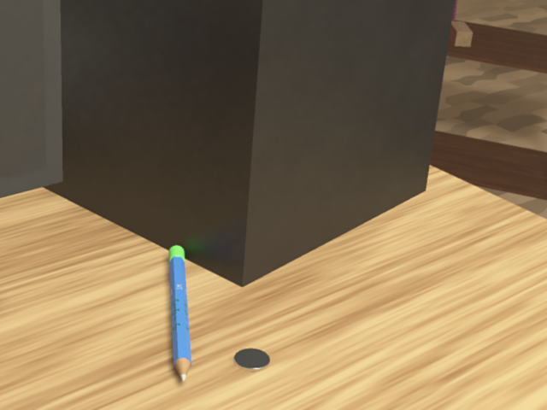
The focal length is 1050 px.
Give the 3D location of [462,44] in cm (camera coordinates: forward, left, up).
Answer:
(230.5, -41.5, 35.2)

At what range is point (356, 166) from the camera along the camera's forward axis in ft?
2.202

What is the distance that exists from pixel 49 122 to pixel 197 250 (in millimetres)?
165

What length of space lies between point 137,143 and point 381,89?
6.16 inches

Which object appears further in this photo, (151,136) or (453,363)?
(151,136)

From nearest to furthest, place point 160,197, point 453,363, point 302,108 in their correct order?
1. point 453,363
2. point 302,108
3. point 160,197

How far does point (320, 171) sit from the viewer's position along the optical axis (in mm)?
640

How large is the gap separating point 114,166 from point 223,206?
92mm

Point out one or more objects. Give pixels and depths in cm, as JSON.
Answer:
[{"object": "pencil", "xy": [179, 312], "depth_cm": 57.1}, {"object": "coin", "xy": [251, 360], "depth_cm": 54.7}]

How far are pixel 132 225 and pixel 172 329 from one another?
12.1 cm

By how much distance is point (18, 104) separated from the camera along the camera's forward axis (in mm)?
478

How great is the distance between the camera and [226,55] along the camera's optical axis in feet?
1.869

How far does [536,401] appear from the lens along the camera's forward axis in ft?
1.760

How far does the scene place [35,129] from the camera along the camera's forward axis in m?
0.489

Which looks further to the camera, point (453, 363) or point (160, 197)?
point (160, 197)

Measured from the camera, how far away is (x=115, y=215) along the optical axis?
674 millimetres

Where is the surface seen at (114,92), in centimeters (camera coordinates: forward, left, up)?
(63.9, 9.6, 6.8)

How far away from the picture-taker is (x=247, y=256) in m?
0.610
